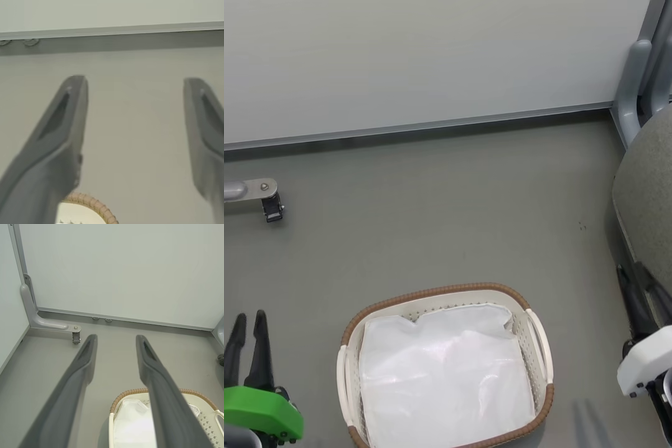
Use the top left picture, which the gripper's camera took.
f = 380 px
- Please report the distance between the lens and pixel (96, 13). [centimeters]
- About 73.9 centimeters from the camera.
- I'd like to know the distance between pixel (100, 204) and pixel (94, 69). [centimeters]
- Best guess: 42.3 centimeters.
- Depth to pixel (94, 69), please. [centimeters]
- It's 79.9 centimeters away.
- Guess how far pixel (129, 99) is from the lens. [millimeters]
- The depth is 727 millimeters.
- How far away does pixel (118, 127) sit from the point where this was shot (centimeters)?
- Roughly 68.8 centimeters.
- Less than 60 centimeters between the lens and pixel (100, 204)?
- yes
